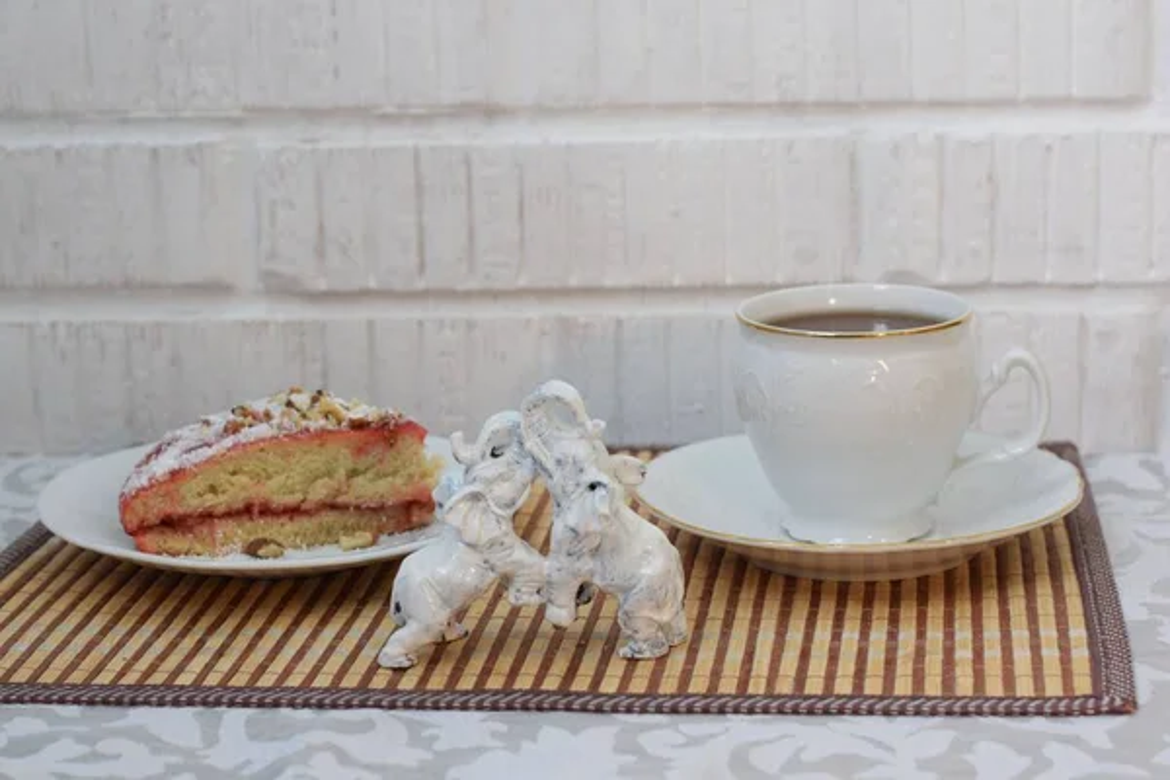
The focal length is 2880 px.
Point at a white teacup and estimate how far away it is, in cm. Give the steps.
Location: (864, 406)
Opposite edges: (740, 406), (1048, 410)
Apparent size = sqrt((1048 - 740)^2 + (410 - 406)^2) = 308 px
Actual size ≈ 10.5 cm
Depth = focal length * actual size / apparent size = 2880 * 10.5 / 308 = 98.2 cm
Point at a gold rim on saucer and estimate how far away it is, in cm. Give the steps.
Location: (864, 548)
Opposite edges: (638, 502), (1083, 498)
Apparent size = sqrt((1083 - 638)^2 + (502 - 498)^2) = 445 px
Actual size ≈ 14.9 cm
Depth = focal length * actual size / apparent size = 2880 * 14.9 / 445 = 96.4 cm
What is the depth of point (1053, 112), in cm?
113.0
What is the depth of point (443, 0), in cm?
113.9
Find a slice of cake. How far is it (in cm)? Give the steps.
Location: (279, 478)
Opposite edges: (119, 502), (439, 459)
Apparent size = sqrt((439 - 119)^2 + (502 - 459)^2) = 323 px
Actual size ≈ 11.5 cm
Depth = focal length * actual size / apparent size = 2880 * 11.5 / 323 = 102.5 cm
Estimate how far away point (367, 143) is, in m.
1.159
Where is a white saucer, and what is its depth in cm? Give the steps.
Location: (757, 535)
Opposite edges: (636, 496), (1069, 511)
Apparent size = sqrt((1069 - 636)^2 + (511 - 496)^2) = 433 px
Actual size ≈ 15.4 cm
Depth = focal length * actual size / apparent size = 2880 * 15.4 / 433 = 102.4 cm
